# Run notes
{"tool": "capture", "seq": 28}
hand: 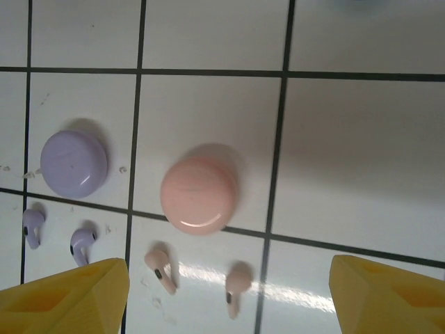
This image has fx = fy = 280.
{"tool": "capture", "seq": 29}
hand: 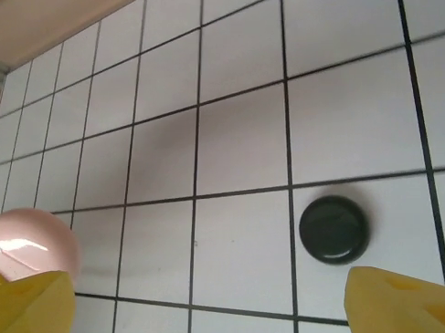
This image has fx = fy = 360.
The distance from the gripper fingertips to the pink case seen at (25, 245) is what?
~103 mm
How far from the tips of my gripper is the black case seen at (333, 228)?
~183 mm
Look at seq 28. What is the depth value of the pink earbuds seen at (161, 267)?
~187 mm
